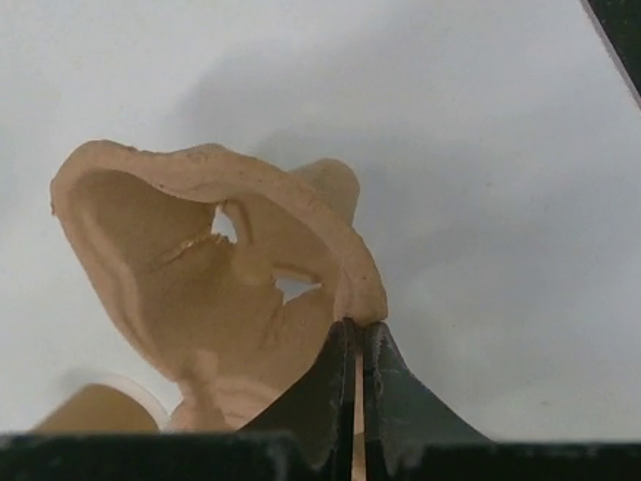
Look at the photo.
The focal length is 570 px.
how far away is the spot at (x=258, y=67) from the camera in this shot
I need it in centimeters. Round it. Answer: 23 cm
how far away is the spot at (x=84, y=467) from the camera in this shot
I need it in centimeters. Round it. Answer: 3 cm
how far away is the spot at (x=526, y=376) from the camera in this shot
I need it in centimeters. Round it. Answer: 25 cm
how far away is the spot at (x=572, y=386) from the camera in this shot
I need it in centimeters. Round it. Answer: 25 cm
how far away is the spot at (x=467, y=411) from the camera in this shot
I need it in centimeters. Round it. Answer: 28 cm
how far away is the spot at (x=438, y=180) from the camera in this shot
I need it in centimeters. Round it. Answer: 22 cm
